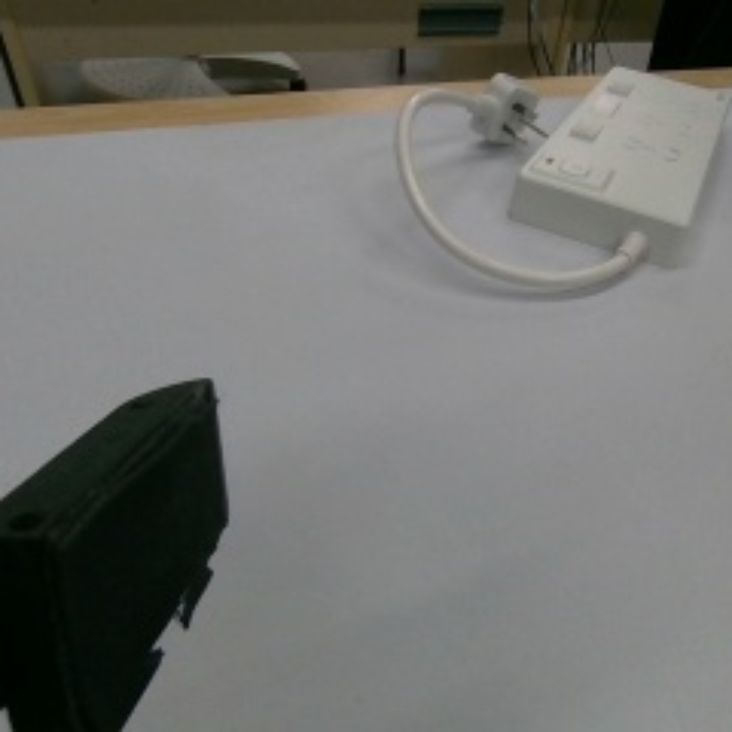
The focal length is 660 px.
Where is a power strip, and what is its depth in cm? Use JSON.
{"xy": [614, 175], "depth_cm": 33.6}
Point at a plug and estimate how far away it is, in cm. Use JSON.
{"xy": [504, 105], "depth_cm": 37.5}
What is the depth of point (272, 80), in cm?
196.7
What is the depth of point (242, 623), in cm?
16.8
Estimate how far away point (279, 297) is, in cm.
27.1
